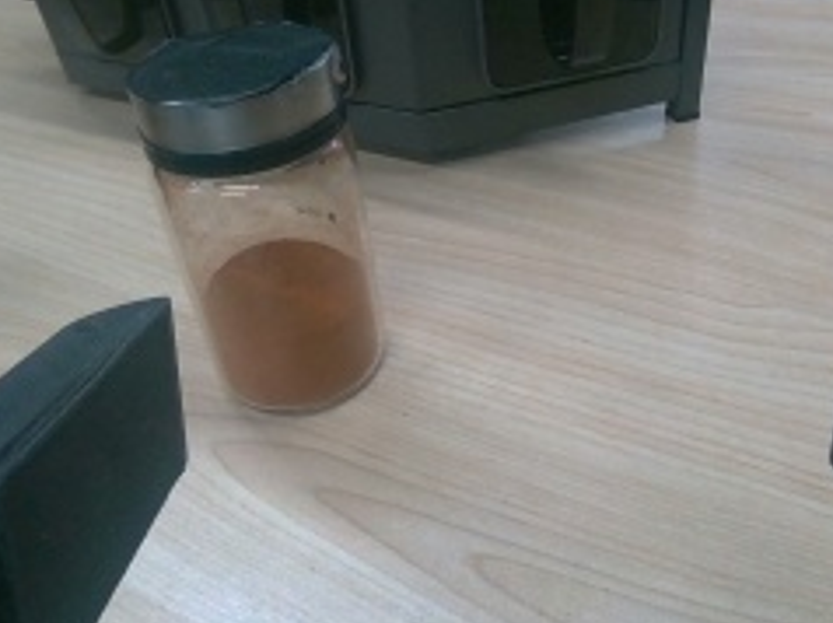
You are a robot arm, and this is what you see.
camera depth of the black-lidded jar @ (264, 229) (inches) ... 7.9
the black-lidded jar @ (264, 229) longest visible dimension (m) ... 0.113
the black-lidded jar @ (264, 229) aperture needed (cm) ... 5.3
